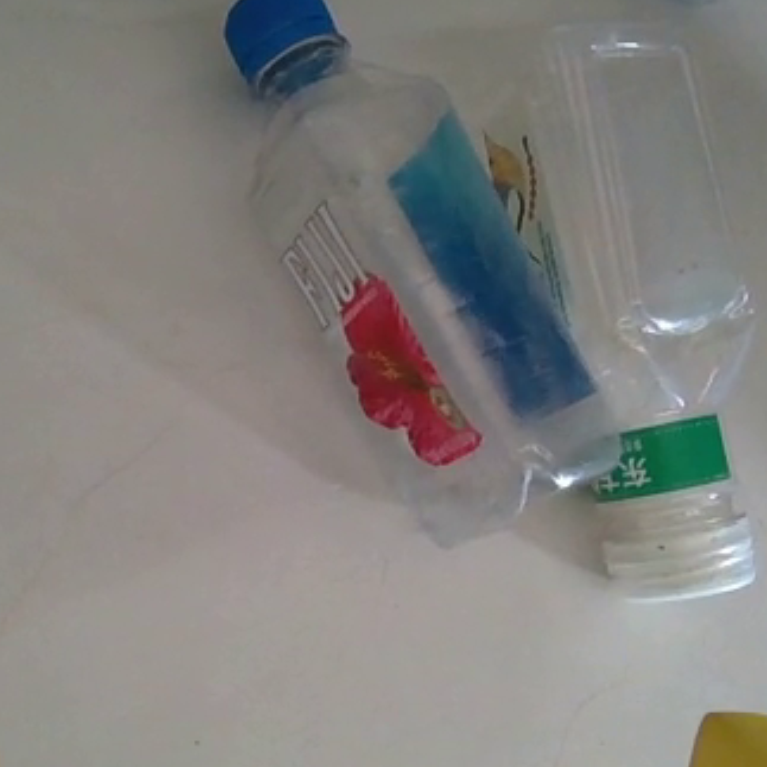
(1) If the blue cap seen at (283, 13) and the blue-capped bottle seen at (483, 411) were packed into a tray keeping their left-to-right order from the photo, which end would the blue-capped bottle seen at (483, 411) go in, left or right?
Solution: right
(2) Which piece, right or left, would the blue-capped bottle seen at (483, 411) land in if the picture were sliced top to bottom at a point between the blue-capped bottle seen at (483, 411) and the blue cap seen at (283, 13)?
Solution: right
